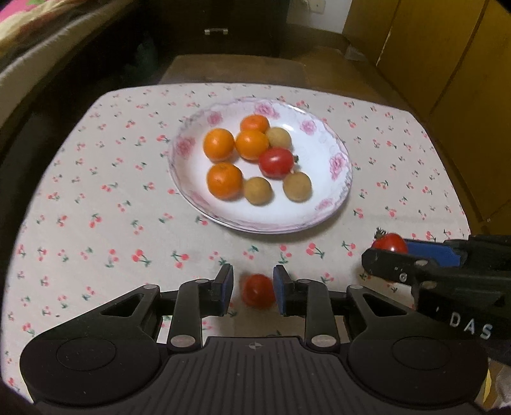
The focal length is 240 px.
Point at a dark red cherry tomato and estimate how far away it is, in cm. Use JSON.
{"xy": [277, 162], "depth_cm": 23.1}
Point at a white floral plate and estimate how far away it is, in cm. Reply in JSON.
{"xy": [320, 149], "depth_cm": 26.7}
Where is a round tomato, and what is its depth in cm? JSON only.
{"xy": [258, 294], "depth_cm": 16.4}
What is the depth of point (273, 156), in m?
0.232
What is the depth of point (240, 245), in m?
0.218
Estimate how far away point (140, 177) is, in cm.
24.2
